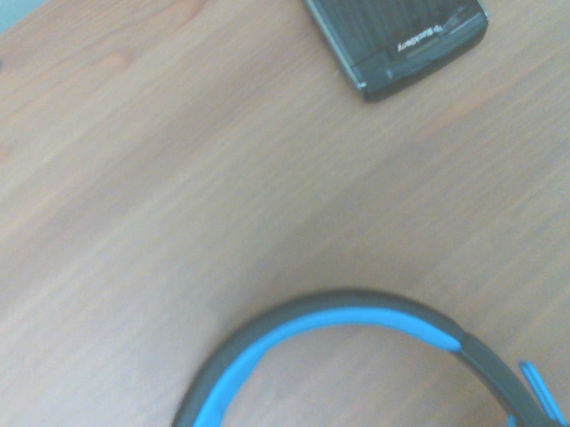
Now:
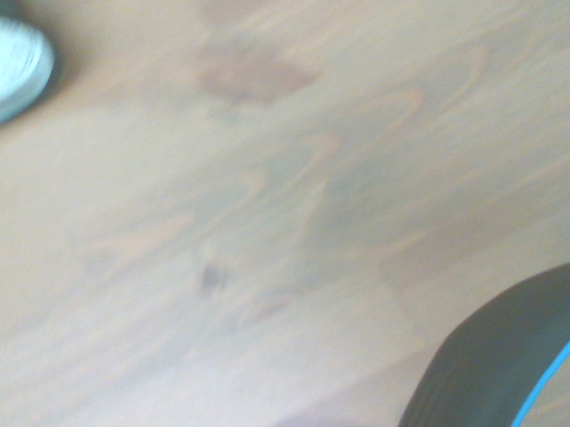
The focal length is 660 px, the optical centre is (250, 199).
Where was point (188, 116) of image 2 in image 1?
out of view
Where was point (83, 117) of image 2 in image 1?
out of view
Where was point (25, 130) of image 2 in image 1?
out of view
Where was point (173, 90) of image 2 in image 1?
out of view
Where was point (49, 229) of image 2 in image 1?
out of view
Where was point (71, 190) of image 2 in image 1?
out of view
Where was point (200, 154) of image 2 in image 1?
out of view
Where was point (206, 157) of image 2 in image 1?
out of view
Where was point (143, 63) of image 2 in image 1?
out of view
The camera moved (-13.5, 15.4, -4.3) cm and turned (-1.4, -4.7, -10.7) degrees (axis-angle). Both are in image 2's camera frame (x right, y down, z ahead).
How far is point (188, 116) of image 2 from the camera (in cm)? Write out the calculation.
Match in image 1: out of view, so can't triangulate
Depth ≈ 32.9 cm
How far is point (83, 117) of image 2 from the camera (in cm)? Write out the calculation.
Match in image 1: out of view, so can't triangulate
Depth ≈ 33.6 cm
